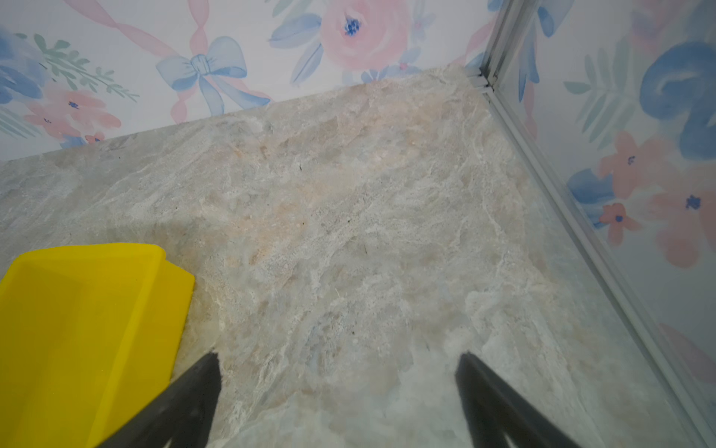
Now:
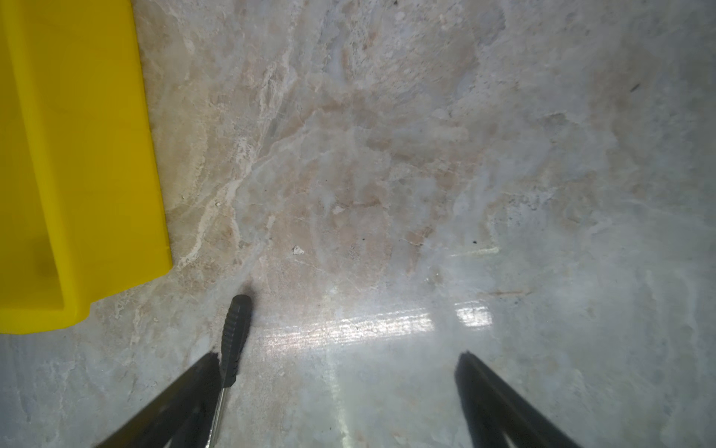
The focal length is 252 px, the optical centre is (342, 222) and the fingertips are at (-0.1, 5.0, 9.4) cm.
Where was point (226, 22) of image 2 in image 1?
[250, 316]
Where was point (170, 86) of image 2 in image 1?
[198, 349]
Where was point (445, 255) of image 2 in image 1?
out of view
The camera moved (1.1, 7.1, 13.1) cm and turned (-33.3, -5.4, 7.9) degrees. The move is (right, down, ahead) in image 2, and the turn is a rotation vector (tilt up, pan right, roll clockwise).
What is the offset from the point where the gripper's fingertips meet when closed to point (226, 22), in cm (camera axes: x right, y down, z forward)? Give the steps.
In image 1: (250, 316)
Lens distortion: small, but non-square pixels can throw off triangulation
Depth ≈ 18.5 cm
Right of the camera ≈ -8.5 cm
Down from the camera ≈ -13.8 cm
From the fingertips = (right, down, depth) − fingertips = (-8.5, -13.8, 18.5) − (-0.1, 5.0, 9.4) = (-8.4, -18.8, 9.1) cm
Between the fingers? no
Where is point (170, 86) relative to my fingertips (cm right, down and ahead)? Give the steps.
In image 1: (198, 349)
Lens distortion: small, but non-square pixels can throw off triangulation
Depth ≈ 19.9 cm
Right of the camera ≈ -13.5 cm
Down from the camera ≈ -10.1 cm
From the fingertips = (right, down, depth) − fingertips = (-13.5, -10.1, 19.9) − (-0.1, 5.0, 9.4) = (-13.4, -15.1, 10.5) cm
Between the fingers? no
